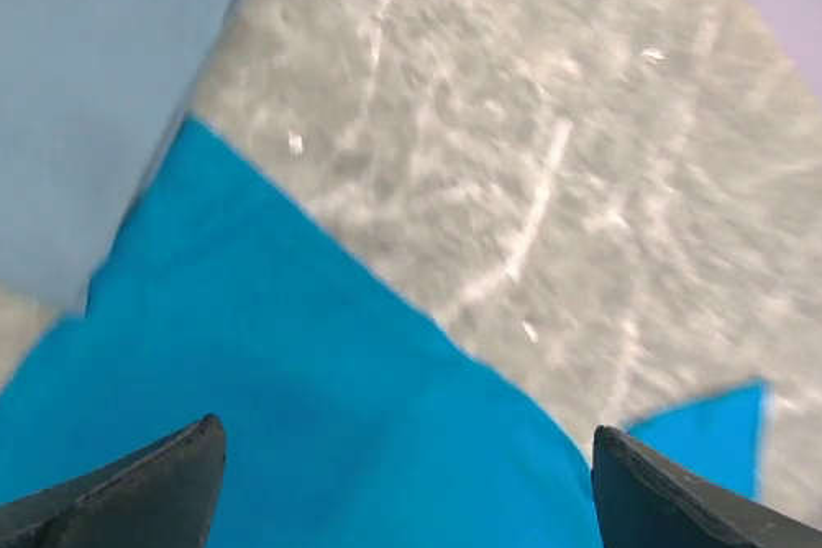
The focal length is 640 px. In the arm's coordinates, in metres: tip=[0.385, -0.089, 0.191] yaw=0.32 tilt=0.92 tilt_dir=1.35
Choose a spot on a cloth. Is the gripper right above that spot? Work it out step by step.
Cloth: at (51, 74)
Where the gripper would land: (207, 359)
Gap right in the image ~ -0.059 m
Gap up in the image ~ 0.104 m
Image right, in the arm's axes = (cos(yaw), sin(yaw)) = (cos(0.32), sin(0.32)) = (0.949, 0.315)
Image up, in the arm's axes = (-sin(yaw), cos(yaw)) = (-0.315, 0.949)
Move = gap right * image right + gap up * image up = -0.059 * (0.949, 0.315) + 0.104 * (-0.315, 0.949) = (-0.089, 0.080) m
Target = tip + move = (0.385, -0.089) + (-0.089, 0.080) = (0.296, -0.009) m
Length of the move = sqrt((-0.089)**2 + 0.080**2) = 0.120 m
Lined up (within 0.02 m)? 0.120 >= 0.02, so no
